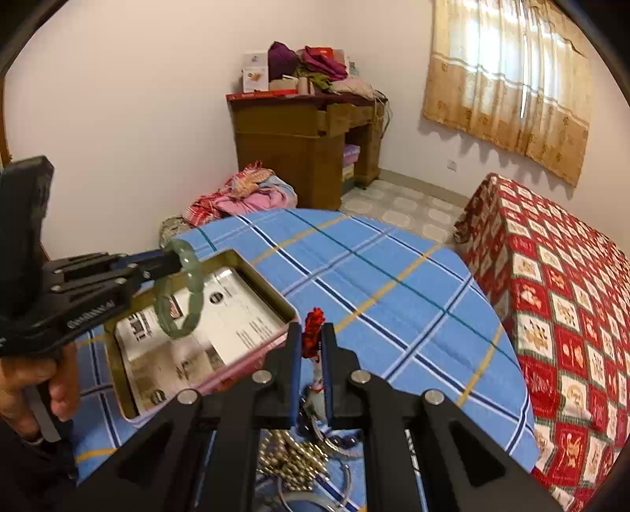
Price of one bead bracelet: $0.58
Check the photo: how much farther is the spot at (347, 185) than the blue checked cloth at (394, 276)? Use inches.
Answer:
roughly 60.9 inches
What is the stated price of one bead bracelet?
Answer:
One bead bracelet costs $0.58.
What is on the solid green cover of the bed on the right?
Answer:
The cover isn't solid green; it's patterned red and white.
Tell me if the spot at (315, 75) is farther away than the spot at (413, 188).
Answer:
no
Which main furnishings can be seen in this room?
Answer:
Round table, desk, bed, curtains
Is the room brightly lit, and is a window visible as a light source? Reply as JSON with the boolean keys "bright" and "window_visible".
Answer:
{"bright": true, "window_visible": true}
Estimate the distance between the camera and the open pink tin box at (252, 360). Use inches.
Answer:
roughly 7.8 inches
